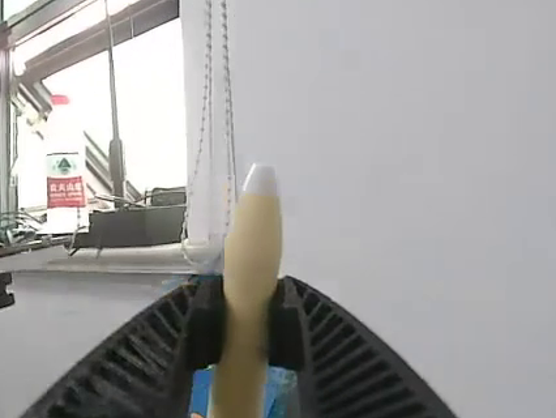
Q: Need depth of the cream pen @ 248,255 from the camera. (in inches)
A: Depth: 5.1 in.
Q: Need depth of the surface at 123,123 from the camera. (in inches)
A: Depth: 44.7 in.
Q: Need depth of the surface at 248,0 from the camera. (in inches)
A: Depth: 26.8 in.
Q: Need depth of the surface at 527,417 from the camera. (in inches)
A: Depth: 17.4 in.
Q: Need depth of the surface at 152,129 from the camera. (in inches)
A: Depth: 42.1 in.
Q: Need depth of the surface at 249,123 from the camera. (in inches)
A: Depth: 26.0 in.
